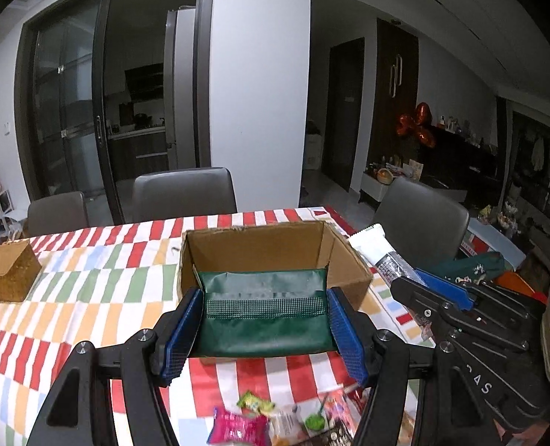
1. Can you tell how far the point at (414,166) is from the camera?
Around 2.32 metres.
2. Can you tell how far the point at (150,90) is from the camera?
Around 2.65 metres.
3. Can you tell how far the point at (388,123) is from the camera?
Around 2.22 metres.
